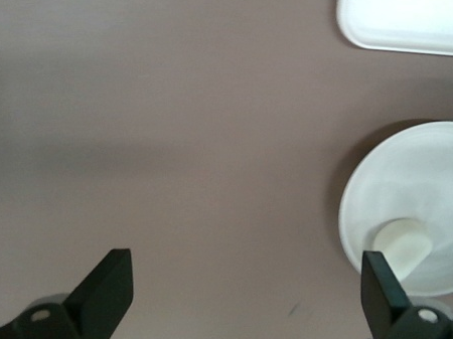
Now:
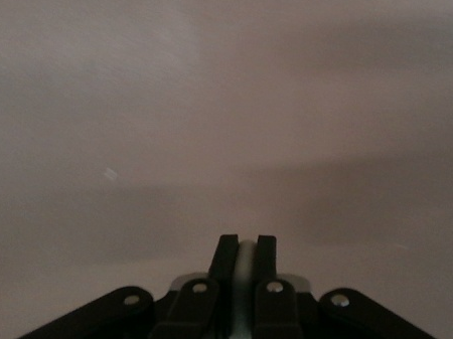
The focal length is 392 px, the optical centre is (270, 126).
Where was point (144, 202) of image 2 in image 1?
out of view
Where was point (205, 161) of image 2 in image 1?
out of view
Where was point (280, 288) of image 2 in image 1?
on the gripper
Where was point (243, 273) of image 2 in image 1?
on the gripper
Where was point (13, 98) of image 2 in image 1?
out of view
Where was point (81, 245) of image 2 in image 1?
out of view
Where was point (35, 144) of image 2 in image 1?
out of view
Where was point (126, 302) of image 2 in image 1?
on the gripper
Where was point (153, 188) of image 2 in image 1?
out of view
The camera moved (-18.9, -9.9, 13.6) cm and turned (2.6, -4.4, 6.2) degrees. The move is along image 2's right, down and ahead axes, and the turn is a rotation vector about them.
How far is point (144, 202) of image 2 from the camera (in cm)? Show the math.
Same point in image 1: out of view, so can't triangulate
Estimated depth ≈ 25.2 cm
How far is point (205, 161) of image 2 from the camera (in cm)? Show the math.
Same point in image 1: out of view, so can't triangulate
Estimated depth ≈ 24.6 cm
